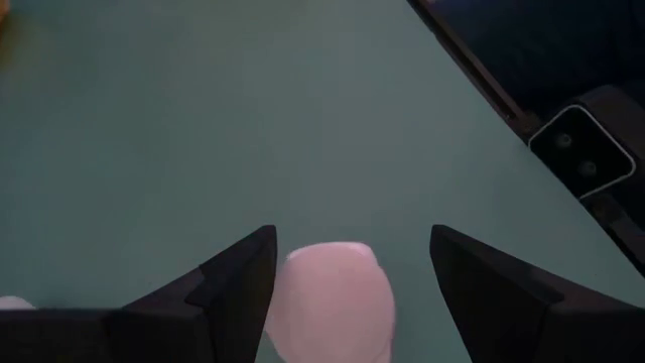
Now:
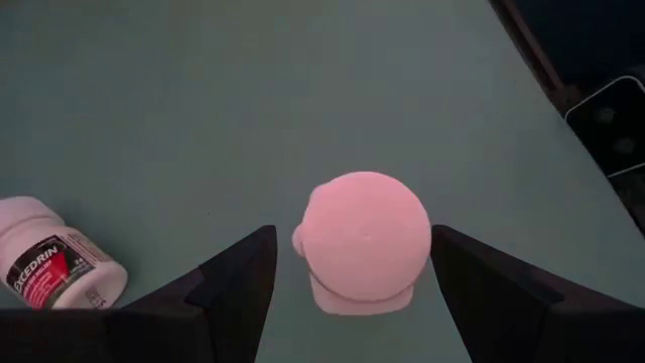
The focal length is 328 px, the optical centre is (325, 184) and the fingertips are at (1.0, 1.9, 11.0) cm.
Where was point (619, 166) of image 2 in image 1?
[587, 188]
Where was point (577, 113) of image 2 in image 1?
[539, 140]
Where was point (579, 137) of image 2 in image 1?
[545, 162]
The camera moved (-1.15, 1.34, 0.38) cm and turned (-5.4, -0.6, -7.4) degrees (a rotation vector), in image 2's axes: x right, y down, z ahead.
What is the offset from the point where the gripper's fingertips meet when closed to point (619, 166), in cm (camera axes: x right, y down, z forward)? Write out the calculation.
In image 1: (587, 188)
Lens distortion: small
Corrected for the turn = (587, 188) rotated by (5.4, 0.6, 7.4) degrees = (592, 191)
Parallax in x = 592 - 619 = -27 px
Pixels from centre = 592 - 325 = 267 px
Depth = (focal length * move right - pixels from centre * move ahead) / parallax = (328 * (-1.15) - 267 * 0.38) / (-27) = (-377.2 - 101.46) / (-27) = -478.66 / (-27) = 17.7 cm
Right of the camera ≈ 16.1 cm
Down from the camera ≈ -1.0 cm
From the fingertips = (right, down, depth) - fingertips = (16.1, -1.0, 17.7) - (1.0, 1.9, 11.0) = (15.1, -2.9, 6.7) cm
Between the fingers? no
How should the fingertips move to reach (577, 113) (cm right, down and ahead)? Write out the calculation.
In image 1: (539, 140)
Lens distortion: small
Corrected for the turn = (539, 140) rotated by (5.4, 0.6, 7.4) degrees = (553, 137)
Parallax in x = 553 - 577 = -24 px
Pixels from centre = 553 - 325 = 228 px
Depth = (focal length * move right - pixels from centre * move ahead) / parallax = (328 * (-1.15) - 228 * 0.38) / (-24) = (-377.2 - 86.64) / (-24) = -463.84 / (-24) = 19.3 cm
Right of the camera ≈ 15.1 cm
Down from the camera ≈ -4.2 cm
From the fingertips = (right, down, depth) - fingertips = (15.1, -4.2, 19.3) - (1.0, 1.9, 11.0) = (14.1, -6.1, 8.3) cm
Between the fingers? no
